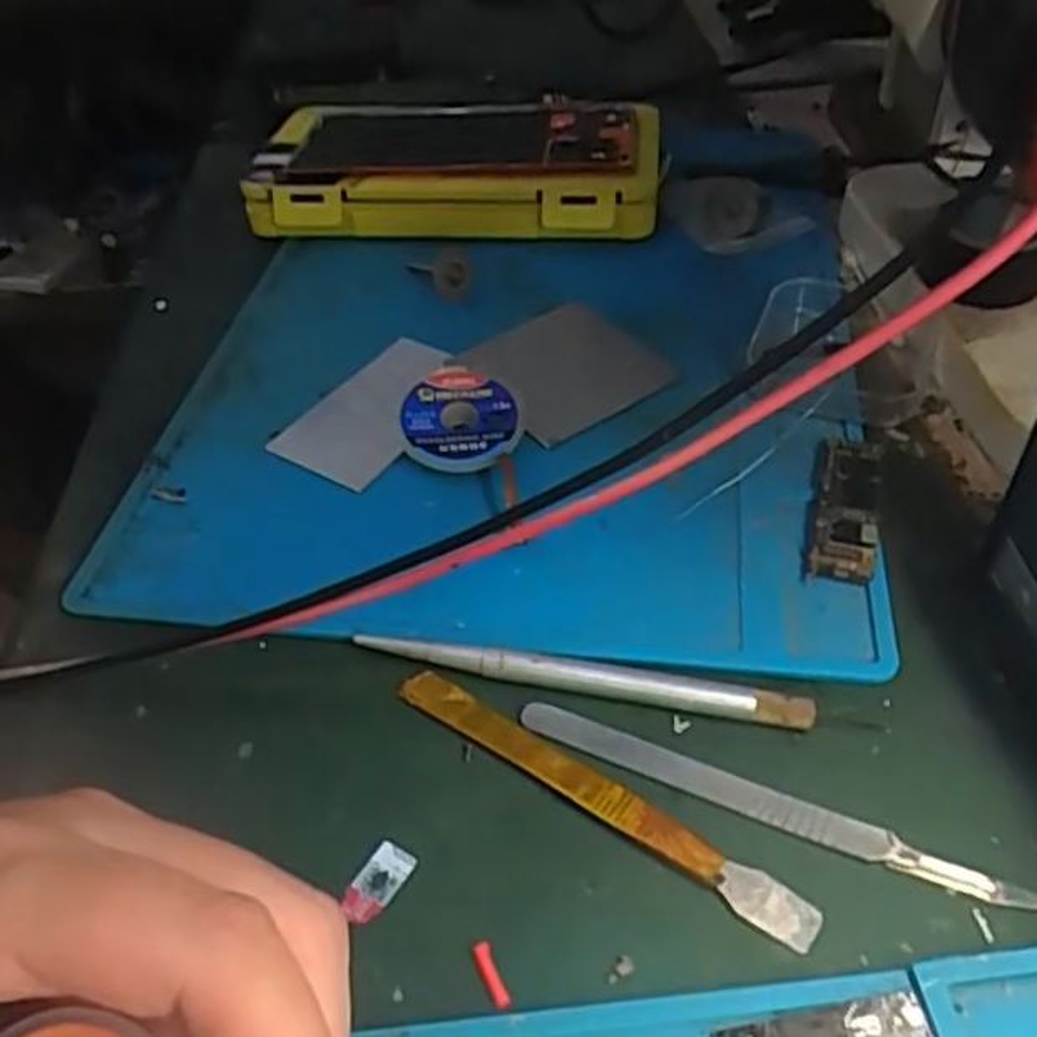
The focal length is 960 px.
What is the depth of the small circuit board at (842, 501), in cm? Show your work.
Edges: (850, 440), (838, 580)
True span across the line of sight ≈ 4.5 cm
Span in pixels = √((850 − 838)² + (580 − 440)²) = 141 px
Distance = focal length × true span ÷ span in pixels = 960 × 4.5 ÷ 141 = 30.6 cm
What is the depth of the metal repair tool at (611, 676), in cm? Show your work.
Edges: (353, 637), (816, 718)
True span across the line of sight ≈ 13.0 cm
Span in pixels = √((816 − 353)² + (718 − 637)²) = 470 px
Distance = focal length × true span ÷ span in pixels = 960 × 13.0 ÷ 470 = 26.6 cm
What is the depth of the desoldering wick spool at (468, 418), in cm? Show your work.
Edges: (398, 418), (521, 418)
True span across the line of sight ≈ 4.3 cm
Span in pixels = 521 − 398 = 123 px
Distance = focal length × true span ÷ span in pixels = 960 × 4.3 ÷ 123 = 33.6 cm
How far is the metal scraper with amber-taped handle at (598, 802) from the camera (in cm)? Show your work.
Edges: (413, 677), (816, 937)
True span across the line of sight ≈ 12.1 cm
Span in pixels = √((816 − 413)² + (937 − 677)²) = 480 px
Distance = focal length × true span ÷ span in pixels = 960 × 12.1 ÷ 480 = 24.2 cm
